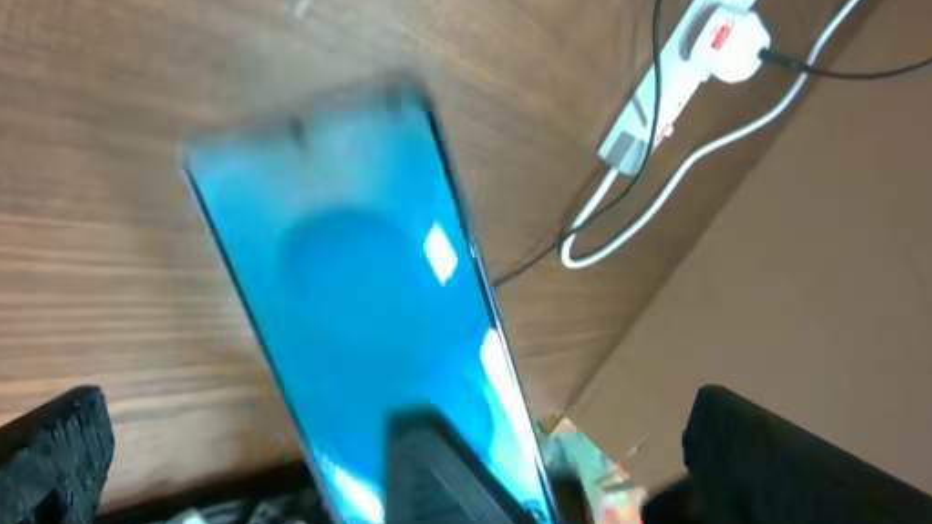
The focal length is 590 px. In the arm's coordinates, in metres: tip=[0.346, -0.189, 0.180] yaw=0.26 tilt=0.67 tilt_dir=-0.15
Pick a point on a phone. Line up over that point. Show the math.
Phone: at (398, 280)
Going straight down, the gripper lands at: (87, 15)
Error right in the picture ~ 0.038 m
Error up in the picture ~ -0.037 m
Picture right, in the arm's axes = (cos(yaw), sin(yaw)) = (cos(0.26), sin(0.26)) = (0.966, 0.257)
Picture up, in the arm's axes = (-sin(yaw), cos(yaw)) = (-0.257, 0.966)
Move = error right * picture right + error up * picture up = 0.038 * (0.966, 0.257) + (-0.037) * (-0.257, 0.966) = (0.046, -0.026) m
New position = tip + move = (0.346, -0.189) + (0.046, -0.026) = (0.392, -0.215) m
Distance to move = sqrt(0.046**2 + (-0.026)**2) = 0.053 m
Lined up before the move (within 0.02 m)? 0.053 >= 0.02, so no
